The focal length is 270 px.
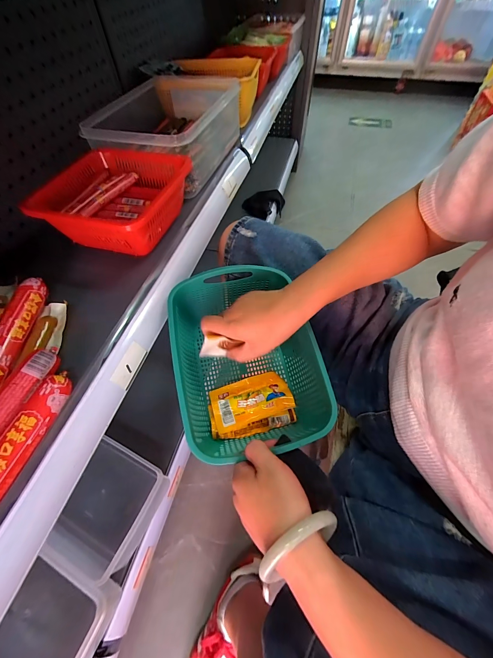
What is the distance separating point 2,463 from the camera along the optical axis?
0.227m

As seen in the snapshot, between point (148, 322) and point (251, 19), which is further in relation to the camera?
point (251, 19)

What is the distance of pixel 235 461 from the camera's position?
0.290 meters

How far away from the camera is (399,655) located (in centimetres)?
17.4

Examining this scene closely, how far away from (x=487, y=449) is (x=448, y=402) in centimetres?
5.3

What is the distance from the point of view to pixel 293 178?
1.463 meters

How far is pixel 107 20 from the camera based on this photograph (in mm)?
507

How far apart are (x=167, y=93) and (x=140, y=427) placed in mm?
747

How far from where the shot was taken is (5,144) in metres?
0.396

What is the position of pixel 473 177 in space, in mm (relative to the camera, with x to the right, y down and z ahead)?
(206, -138, 242)

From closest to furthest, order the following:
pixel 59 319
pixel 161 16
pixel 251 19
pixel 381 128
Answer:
pixel 59 319
pixel 161 16
pixel 251 19
pixel 381 128

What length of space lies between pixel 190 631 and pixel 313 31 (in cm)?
223.4

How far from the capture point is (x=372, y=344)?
1.330 feet

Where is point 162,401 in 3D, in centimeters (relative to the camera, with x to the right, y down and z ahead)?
(-19.0, 16.2, 60.1)

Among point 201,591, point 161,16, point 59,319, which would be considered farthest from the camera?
point 161,16

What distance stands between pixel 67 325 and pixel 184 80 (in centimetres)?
61.0

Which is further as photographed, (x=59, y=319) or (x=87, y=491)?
(x=87, y=491)

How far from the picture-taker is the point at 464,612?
220 millimetres

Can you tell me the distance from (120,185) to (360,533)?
57.5 cm

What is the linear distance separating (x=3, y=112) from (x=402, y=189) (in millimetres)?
1796

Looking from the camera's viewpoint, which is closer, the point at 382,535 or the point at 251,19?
the point at 382,535

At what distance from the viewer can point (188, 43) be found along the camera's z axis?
2.542 ft

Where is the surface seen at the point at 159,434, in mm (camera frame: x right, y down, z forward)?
(-181, 220, 559)
